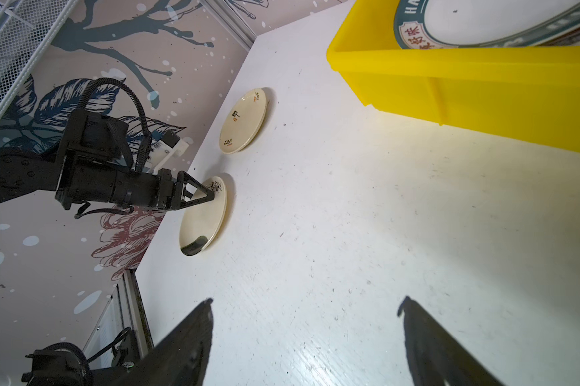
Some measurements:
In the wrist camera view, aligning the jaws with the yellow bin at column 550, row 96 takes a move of 5.6 inches right and 2.8 inches up.
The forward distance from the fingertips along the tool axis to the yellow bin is 3.1 inches.
